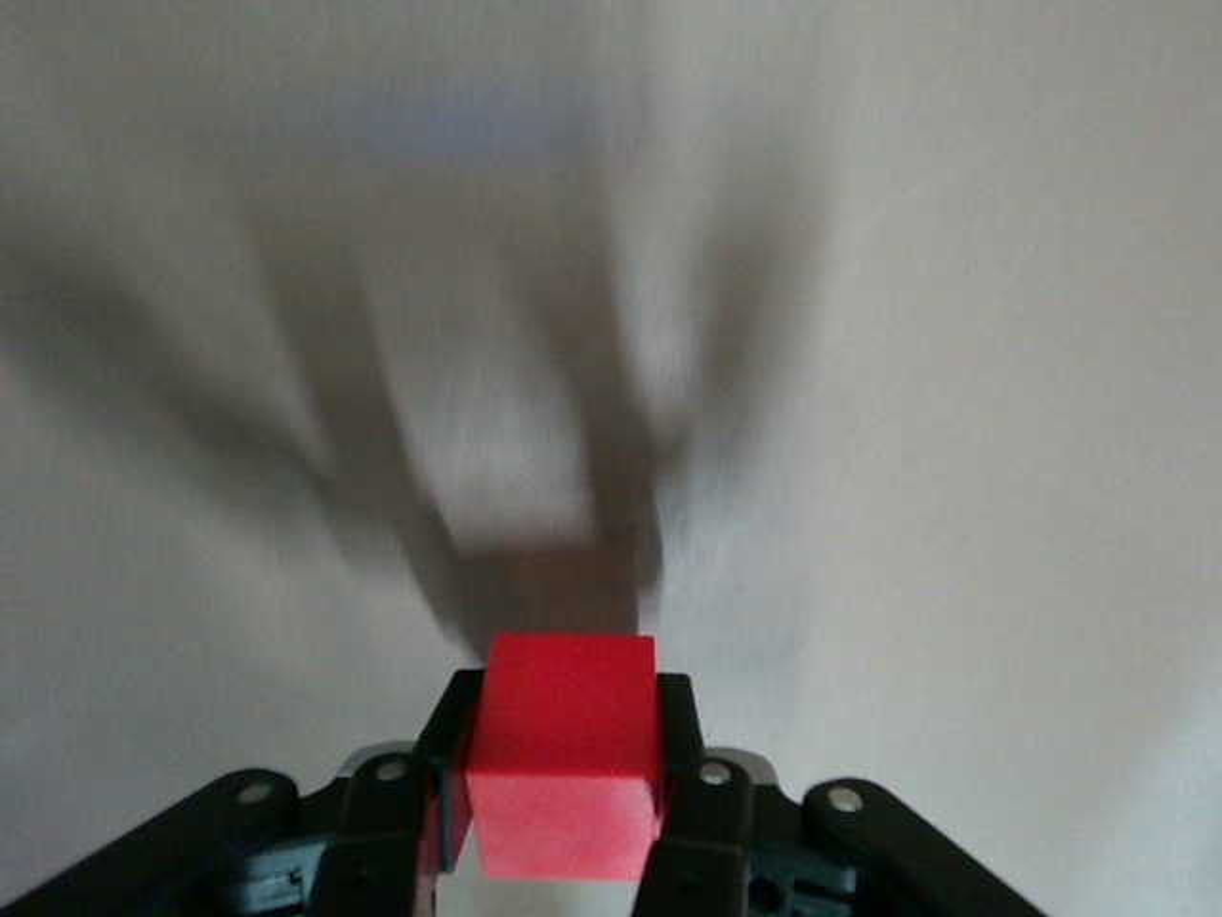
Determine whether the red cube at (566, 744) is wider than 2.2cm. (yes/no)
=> Yes.
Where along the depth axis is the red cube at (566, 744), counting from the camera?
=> It's about 12.7cm away.
